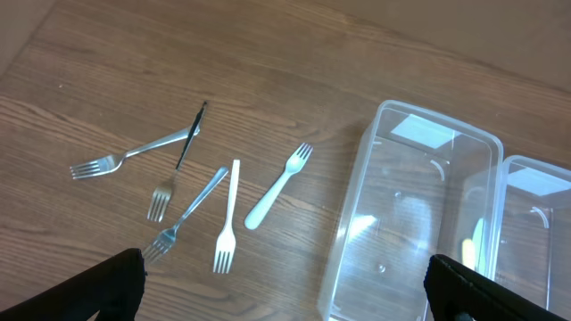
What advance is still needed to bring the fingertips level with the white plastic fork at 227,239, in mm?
Only counting the approach direction, the white plastic fork at 227,239 is forward of the fingertip plane by 260 mm.
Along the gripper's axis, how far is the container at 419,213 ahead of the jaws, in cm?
Only counting the approach direction, the container at 419,213 is forward of the fingertip plane by 31.2 cm.
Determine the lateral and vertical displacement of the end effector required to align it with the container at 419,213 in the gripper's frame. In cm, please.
The alignment correction needed for the container at 419,213 in the gripper's frame is 21.5 cm right and 20.9 cm down.
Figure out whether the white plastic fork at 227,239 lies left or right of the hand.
For alignment with the white plastic fork at 227,239, the direction of travel is left.
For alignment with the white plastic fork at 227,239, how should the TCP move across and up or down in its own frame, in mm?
The in-plane displacement from the gripper axis to the white plastic fork at 227,239 amounts to 87 mm left and 217 mm down.
